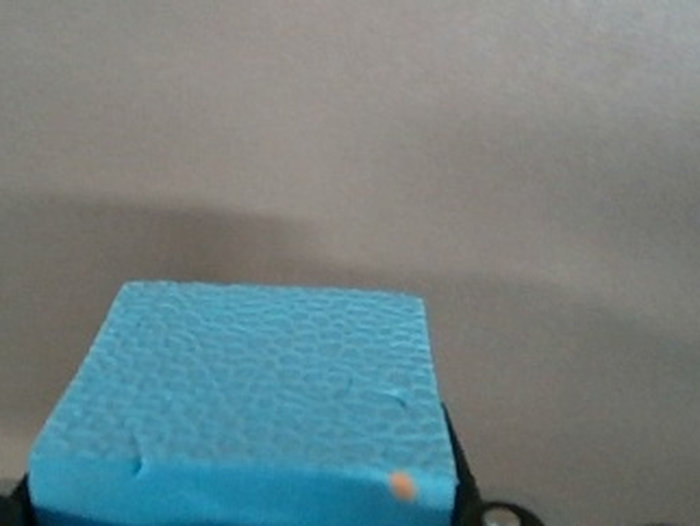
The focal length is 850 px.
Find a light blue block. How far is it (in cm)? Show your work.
Pixel: (244, 481)
Endpoints: (29, 471), (455, 471)
Size in the image = 455 - 29 = 426 px
Actual size ~ 5.7 cm
Distance from the camera = focal length * actual size / size in the image = 850 * 5.7 / 426 = 11.4 cm
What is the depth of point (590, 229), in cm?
22.9
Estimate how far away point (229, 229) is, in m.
0.23
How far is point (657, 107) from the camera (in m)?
0.22
